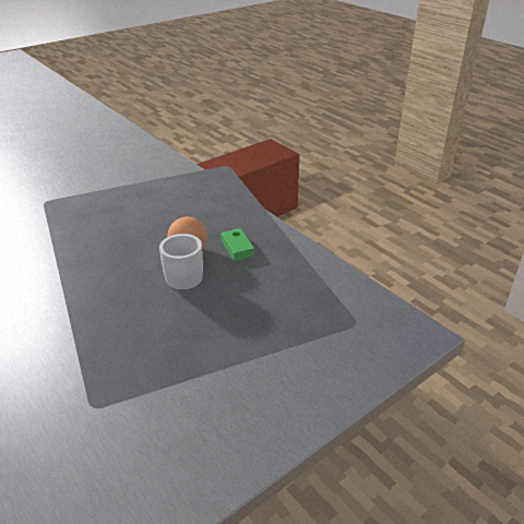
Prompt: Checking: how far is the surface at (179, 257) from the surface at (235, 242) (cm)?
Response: 14.1cm

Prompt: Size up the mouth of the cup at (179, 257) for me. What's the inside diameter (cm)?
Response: 5.6cm

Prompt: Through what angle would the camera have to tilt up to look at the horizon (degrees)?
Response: 37 degrees

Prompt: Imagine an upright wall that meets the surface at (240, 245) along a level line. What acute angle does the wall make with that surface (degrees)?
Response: 89 degrees

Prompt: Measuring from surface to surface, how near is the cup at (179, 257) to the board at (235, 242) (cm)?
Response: 6.1cm

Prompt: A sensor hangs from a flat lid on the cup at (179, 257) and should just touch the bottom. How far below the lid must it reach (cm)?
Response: 5.8cm

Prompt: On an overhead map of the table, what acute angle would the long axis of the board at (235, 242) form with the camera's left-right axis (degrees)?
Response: 68 degrees

